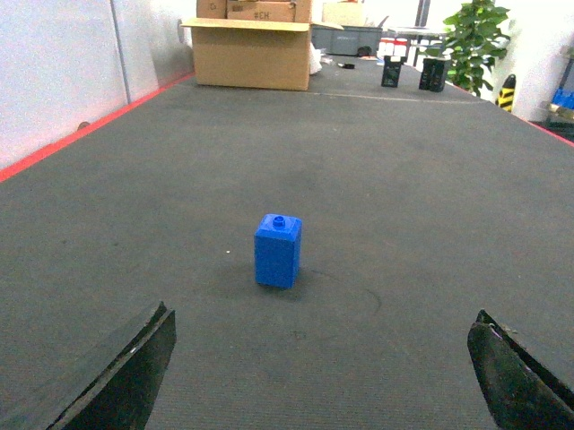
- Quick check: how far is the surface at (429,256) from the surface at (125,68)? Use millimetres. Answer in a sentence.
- The direct distance between the surface at (429,256) and the surface at (125,68) works out to 1077 millimetres.
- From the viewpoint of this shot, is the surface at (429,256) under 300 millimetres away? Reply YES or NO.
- NO
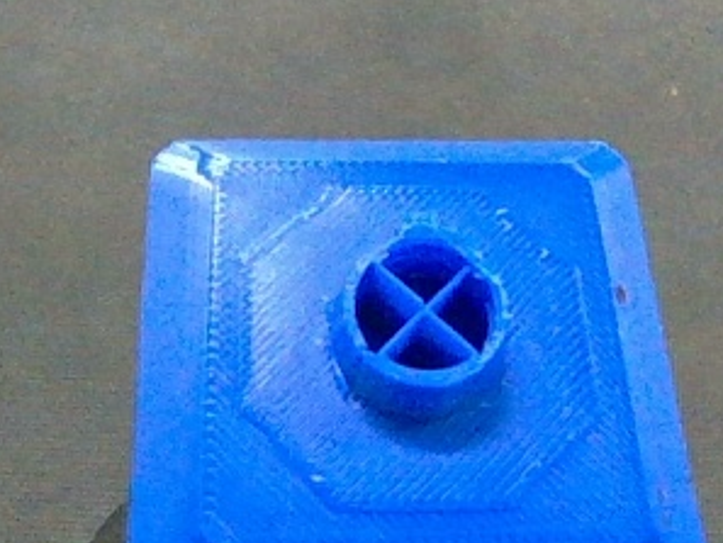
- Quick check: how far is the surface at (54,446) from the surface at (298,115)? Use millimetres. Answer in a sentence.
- The direct distance between the surface at (54,446) and the surface at (298,115) works out to 200 millimetres.
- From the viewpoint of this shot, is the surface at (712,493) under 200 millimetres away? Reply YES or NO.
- NO
